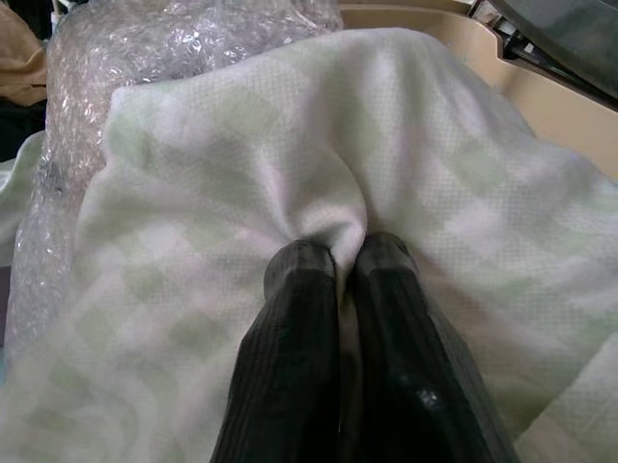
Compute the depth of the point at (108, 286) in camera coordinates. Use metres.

About 0.107 m.

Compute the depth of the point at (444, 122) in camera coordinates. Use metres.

About 0.098 m.

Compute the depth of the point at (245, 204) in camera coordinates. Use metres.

About 0.094 m.

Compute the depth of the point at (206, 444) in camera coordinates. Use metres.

About 0.091 m.

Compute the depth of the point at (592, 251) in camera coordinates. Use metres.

About 0.089 m.

